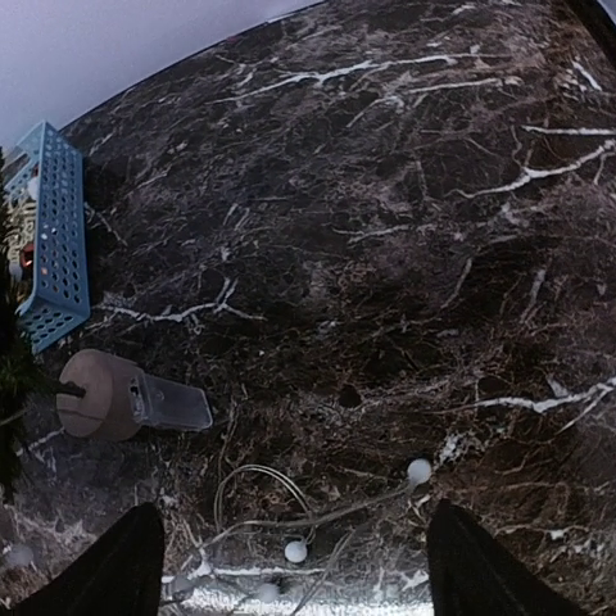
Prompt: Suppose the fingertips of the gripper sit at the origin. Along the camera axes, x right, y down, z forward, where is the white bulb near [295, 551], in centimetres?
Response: (0.1, 11.9, 18.6)

